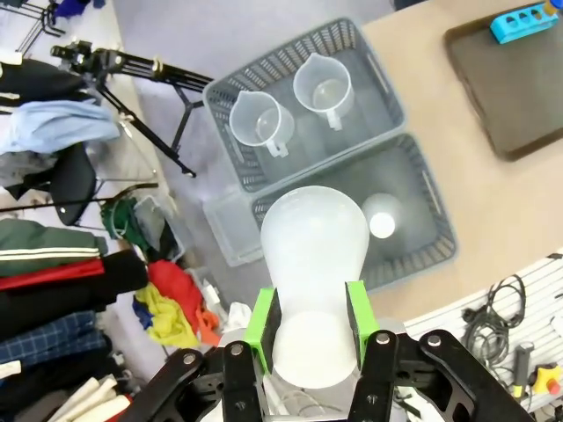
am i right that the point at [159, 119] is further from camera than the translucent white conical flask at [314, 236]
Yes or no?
Yes.
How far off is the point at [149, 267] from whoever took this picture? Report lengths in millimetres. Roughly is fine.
~1657 millimetres.
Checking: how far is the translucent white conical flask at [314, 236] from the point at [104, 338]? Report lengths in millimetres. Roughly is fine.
~1265 millimetres.
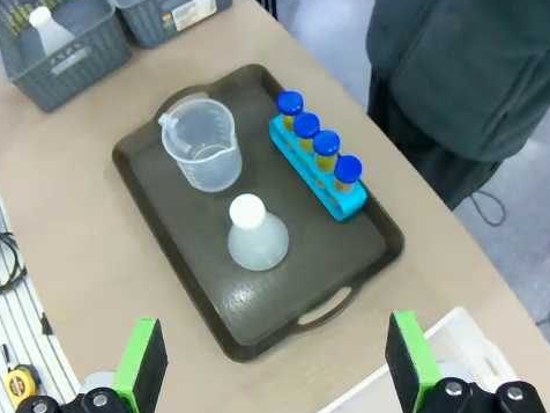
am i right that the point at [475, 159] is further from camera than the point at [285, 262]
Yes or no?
Yes.
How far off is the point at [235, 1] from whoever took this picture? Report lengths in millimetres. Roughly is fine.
~761 millimetres.
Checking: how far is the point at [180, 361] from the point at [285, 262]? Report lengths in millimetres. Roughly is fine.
~201 millimetres.
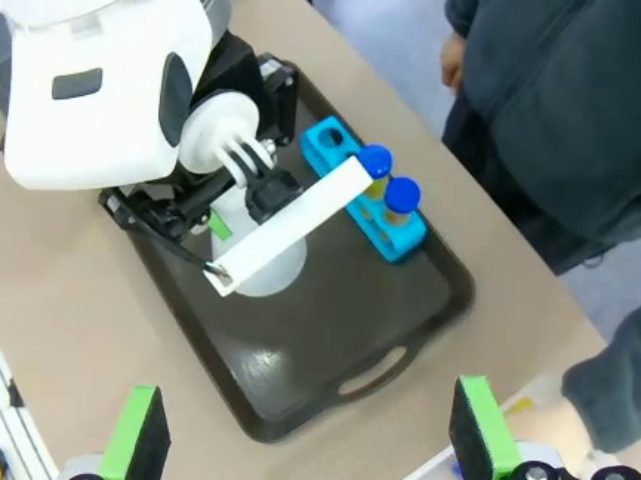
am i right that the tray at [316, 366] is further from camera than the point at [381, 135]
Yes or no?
No.
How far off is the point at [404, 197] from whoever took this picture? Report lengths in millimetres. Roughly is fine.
~494 millimetres.
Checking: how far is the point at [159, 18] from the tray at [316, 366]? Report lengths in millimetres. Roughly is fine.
~440 millimetres.
